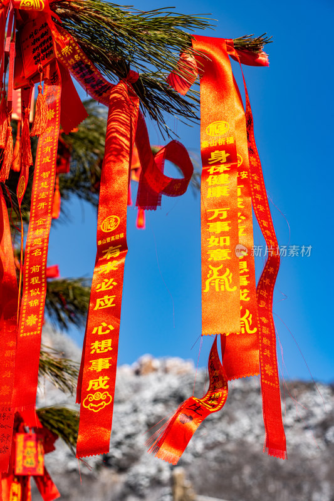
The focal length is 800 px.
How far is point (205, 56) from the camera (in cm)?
136.2
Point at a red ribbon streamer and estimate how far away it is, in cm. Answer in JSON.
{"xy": [108, 278], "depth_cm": 123.7}
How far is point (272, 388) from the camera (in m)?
1.230
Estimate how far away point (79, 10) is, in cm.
138.7
